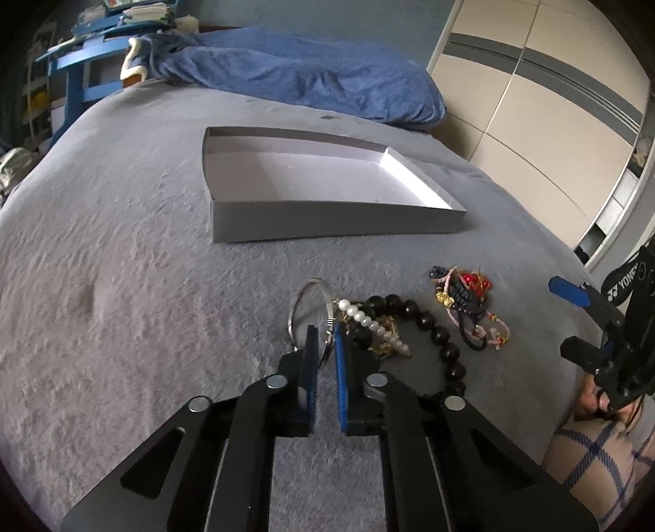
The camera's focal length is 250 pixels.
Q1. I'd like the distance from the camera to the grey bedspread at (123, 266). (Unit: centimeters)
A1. ~13.0 cm

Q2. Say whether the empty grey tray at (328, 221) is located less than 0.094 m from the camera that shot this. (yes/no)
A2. no

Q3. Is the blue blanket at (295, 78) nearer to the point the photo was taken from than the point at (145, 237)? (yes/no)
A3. no

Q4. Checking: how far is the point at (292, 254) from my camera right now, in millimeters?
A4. ~185 mm

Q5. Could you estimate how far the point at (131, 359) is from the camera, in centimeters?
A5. ~9.5 cm

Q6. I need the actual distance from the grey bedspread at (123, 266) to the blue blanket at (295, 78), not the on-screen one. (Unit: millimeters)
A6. ~950 mm

